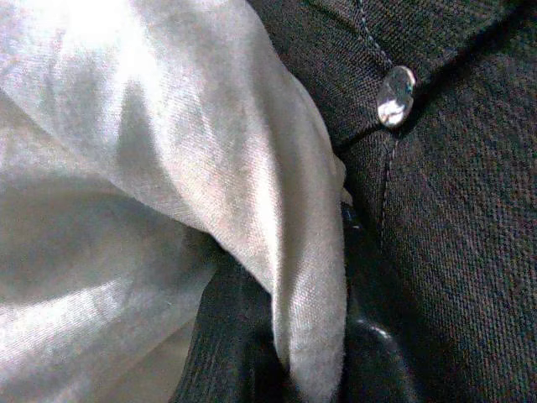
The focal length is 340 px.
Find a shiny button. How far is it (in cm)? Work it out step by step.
Position in the image: (394, 94)
Edges: (390, 128), (401, 65)
Size in pixels = sqrt((401 - 390)^2 + (128 - 65)^2) = 64 px
Real size ≈ 1.4 cm
Distance = focal length * real size / size in pixels = 340 * 1.4 / 64 = 7.4 cm
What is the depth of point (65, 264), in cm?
7.2
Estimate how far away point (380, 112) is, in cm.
8.0
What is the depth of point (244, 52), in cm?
6.2
